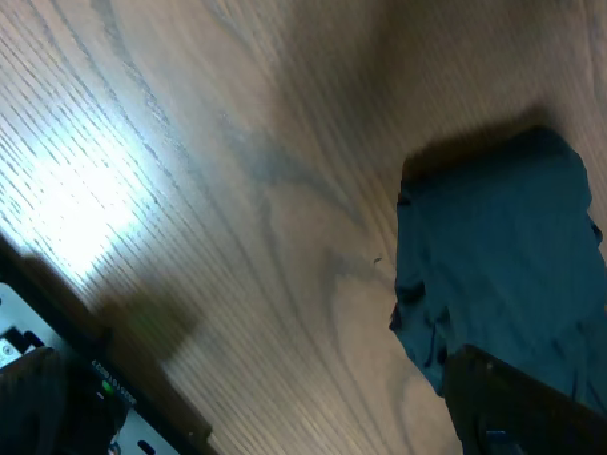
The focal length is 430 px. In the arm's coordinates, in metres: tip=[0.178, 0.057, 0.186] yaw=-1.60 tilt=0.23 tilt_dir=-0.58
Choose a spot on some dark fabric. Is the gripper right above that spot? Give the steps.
Dark fabric: pixel (502, 280)
Going straight down, the gripper lands at: (218, 187)
Gap right in the picture ≈ 0.182 m
Gap up in the picture ≈ -0.055 m
Picture right, in the arm's axes = (cos(yaw), sin(yaw)) = (cos(-1.60), sin(-1.60)) = (-0.029, -1.000)
Picture up, in the arm's axes = (-sin(yaw), cos(yaw)) = (1.000, -0.029)
Move = gap right × picture right + gap up × picture up = 0.182 × (-0.029, -1.000) + (-0.055) × (1.000, -0.029) = (-0.060, -0.180) m
New position = tip + move = (0.178, 0.057) + (-0.060, -0.180) = (0.118, -0.123) m
Length of the move = √((-0.060)² + (-0.180)²) = 0.190 m
Lined up (within 0.02 m)? 0.190 ≥ 0.02, so no
